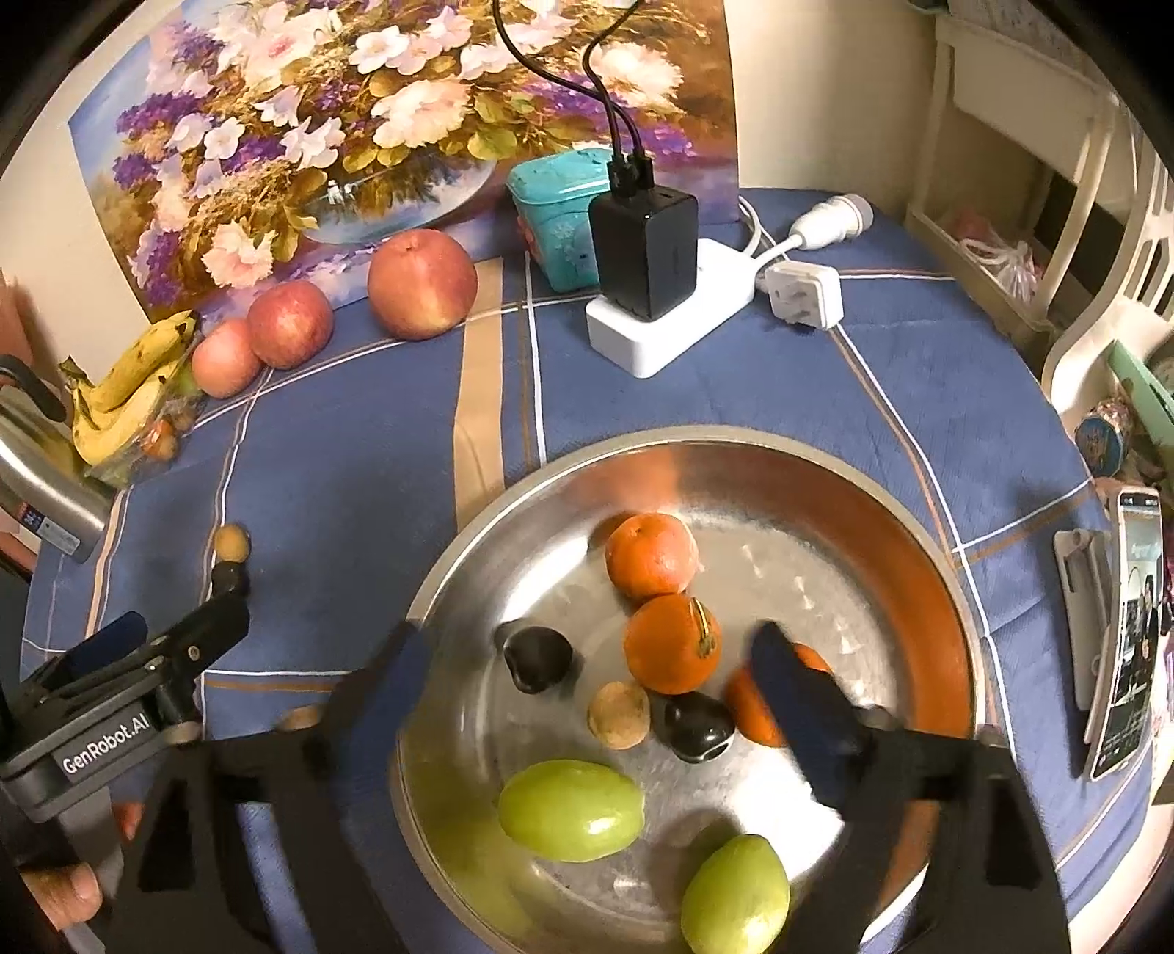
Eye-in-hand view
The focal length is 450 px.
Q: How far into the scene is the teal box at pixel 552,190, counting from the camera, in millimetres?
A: 221 mm
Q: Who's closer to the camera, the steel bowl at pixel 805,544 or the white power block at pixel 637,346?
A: the steel bowl
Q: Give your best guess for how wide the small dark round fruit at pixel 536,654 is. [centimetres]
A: 2.5 cm
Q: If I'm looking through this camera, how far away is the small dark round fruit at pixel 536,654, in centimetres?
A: 16.2 cm
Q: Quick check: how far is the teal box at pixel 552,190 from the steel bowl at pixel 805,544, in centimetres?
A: 23.9 cm
